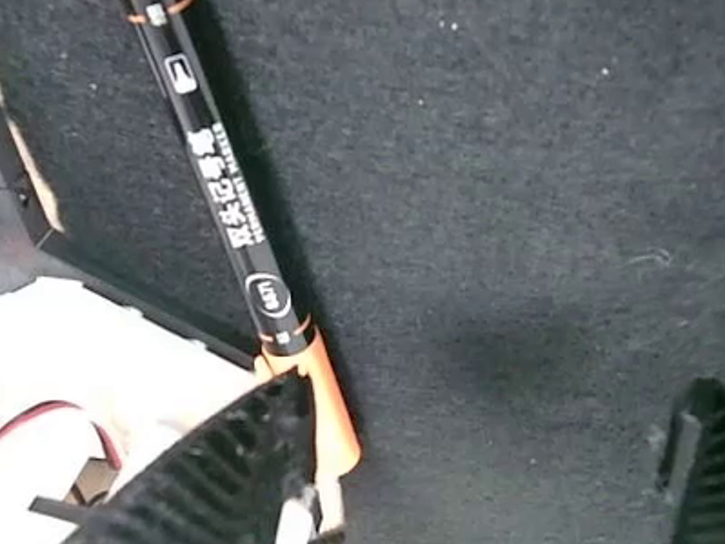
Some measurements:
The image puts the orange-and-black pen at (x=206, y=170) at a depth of 14 cm.
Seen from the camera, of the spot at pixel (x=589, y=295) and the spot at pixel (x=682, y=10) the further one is the spot at pixel (x=589, y=295).
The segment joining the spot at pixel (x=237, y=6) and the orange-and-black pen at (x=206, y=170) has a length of 3 cm.
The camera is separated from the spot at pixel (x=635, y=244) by 14 cm.
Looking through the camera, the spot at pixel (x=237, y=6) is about 13 cm away.
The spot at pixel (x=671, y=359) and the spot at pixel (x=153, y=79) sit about 11 cm from each other.
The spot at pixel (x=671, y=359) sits 16 cm from the camera.
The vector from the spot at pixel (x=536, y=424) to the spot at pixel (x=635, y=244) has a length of 5 cm.
